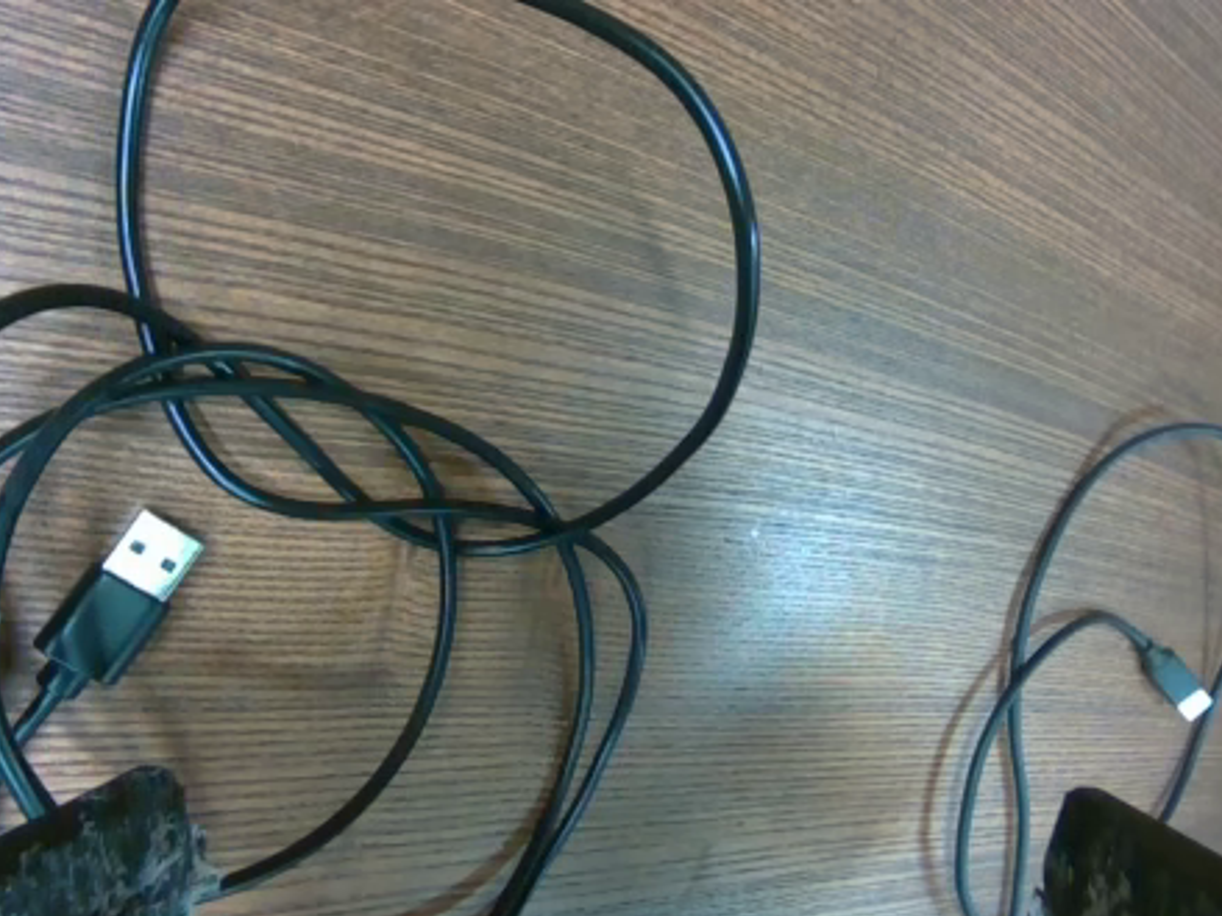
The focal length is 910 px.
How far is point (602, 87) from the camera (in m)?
0.196
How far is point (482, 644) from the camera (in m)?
0.204
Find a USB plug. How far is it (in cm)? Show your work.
Position in the image: (107, 622)
Edge pixels: (58, 684), (174, 531)
Span in the image = √((174 − 58)² + (684 − 531)²) = 192 px
Actual span ≈ 3.3 cm
Distance from the camera = focal length × actual span / span in the image = 910 × 3.3 / 192 = 15.6 cm
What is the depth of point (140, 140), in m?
0.152
